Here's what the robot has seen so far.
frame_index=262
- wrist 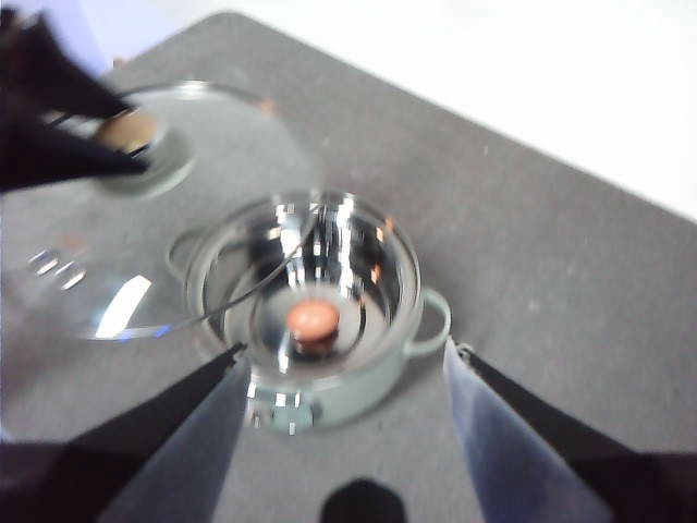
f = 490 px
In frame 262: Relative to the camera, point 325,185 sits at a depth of 736 millimeters.
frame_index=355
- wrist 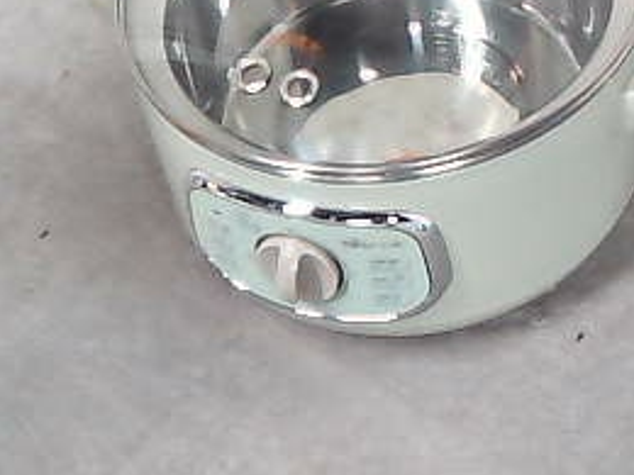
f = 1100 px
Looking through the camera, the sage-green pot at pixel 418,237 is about 453 millimeters away.
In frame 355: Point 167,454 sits 527 millimeters from the camera.
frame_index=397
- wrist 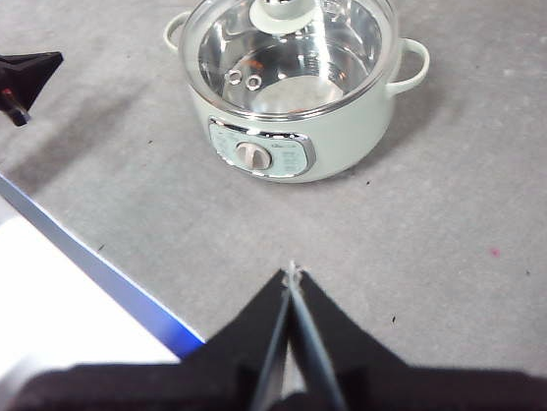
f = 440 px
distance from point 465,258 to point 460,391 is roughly 455 millimeters
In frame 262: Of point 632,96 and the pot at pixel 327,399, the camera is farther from point 632,96.
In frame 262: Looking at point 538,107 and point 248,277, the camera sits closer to point 248,277.
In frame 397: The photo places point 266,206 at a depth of 535 millimeters.
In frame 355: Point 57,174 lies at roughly 646 millimeters from the camera.
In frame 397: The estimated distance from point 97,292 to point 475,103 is 514 millimeters.
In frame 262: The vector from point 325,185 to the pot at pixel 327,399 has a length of 373 millimeters.
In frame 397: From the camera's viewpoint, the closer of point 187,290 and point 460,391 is point 460,391.
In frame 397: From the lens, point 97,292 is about 510 millimeters away.
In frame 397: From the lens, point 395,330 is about 446 millimeters away.
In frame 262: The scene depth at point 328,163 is 763 millimeters.
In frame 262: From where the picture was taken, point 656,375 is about 582 millimeters away.
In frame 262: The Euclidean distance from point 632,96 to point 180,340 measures 649 millimeters.
